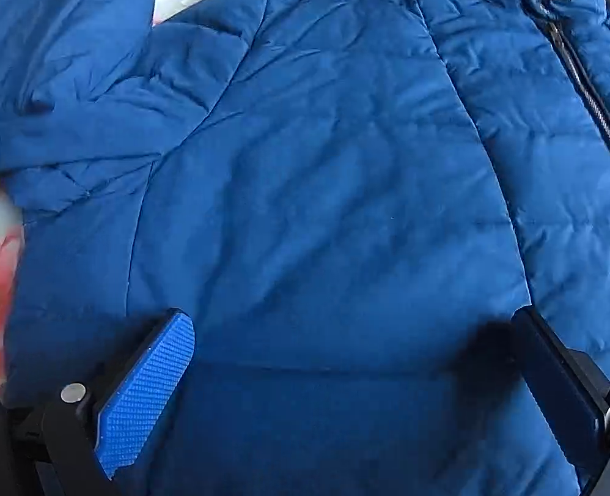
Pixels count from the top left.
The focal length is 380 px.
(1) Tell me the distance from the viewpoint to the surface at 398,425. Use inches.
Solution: 3.7 inches, roughly.
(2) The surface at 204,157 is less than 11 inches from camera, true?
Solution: yep
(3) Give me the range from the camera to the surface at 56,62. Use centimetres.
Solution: 12.7 centimetres from the camera.
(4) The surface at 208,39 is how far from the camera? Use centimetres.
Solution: 17.9 centimetres, roughly.
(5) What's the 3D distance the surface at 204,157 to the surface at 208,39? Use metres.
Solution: Looks like 0.087 metres.
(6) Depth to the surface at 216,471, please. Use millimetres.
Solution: Roughly 89 millimetres.
